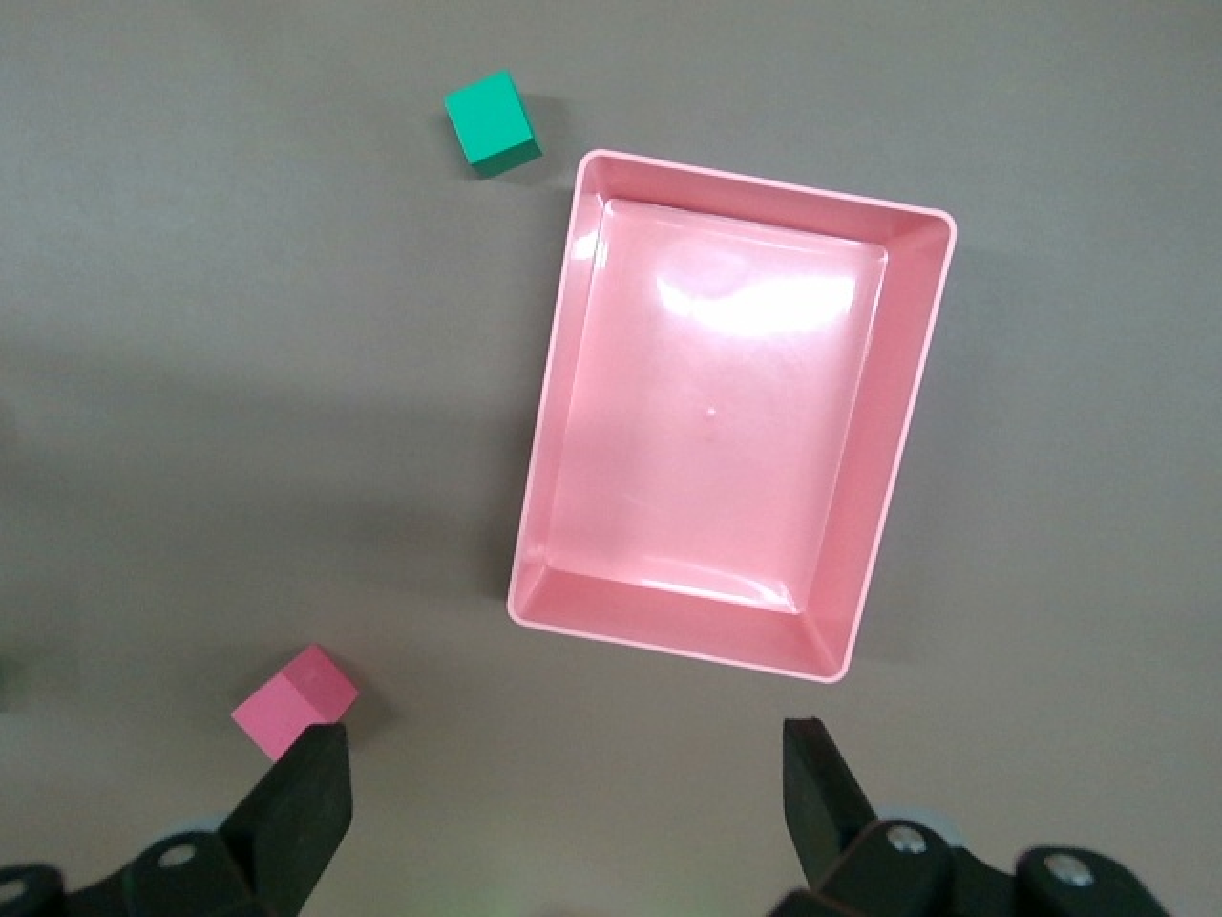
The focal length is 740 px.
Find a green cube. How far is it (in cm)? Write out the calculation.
Position in the image: (485, 109)
Edge pixels: (458, 138), (525, 111)
Span in pixels = sqrt((525 - 458)^2 + (138 - 111)^2) = 72 px
Actual span: about 5.0 cm
Depth = focal length * actual span / span in pixels = 740 * 5.0 / 72 = 51.4 cm
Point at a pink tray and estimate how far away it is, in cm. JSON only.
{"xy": [745, 325], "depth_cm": 56.9}
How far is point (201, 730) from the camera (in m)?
0.662
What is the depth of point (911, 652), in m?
0.609
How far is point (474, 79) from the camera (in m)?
0.549
